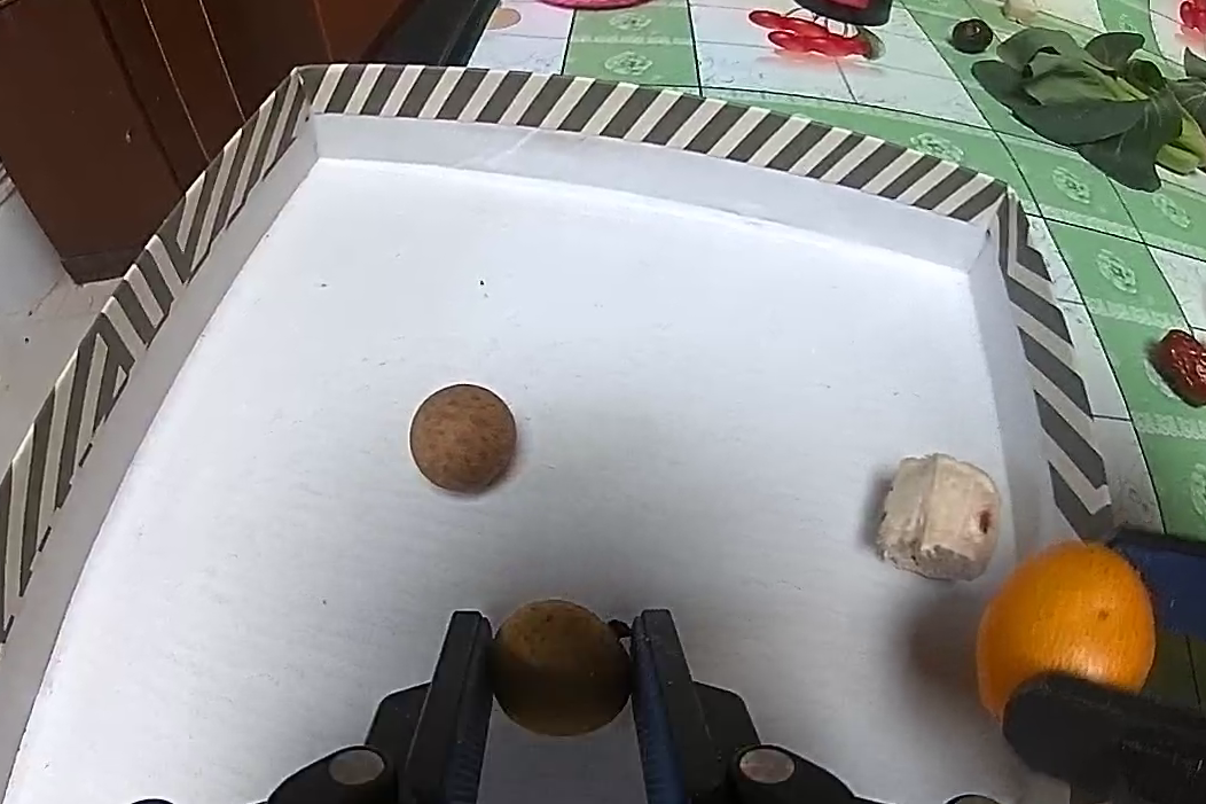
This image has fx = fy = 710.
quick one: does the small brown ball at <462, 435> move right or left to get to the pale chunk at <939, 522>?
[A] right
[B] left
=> A
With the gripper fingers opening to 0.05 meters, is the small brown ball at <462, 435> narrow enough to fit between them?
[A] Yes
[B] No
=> A
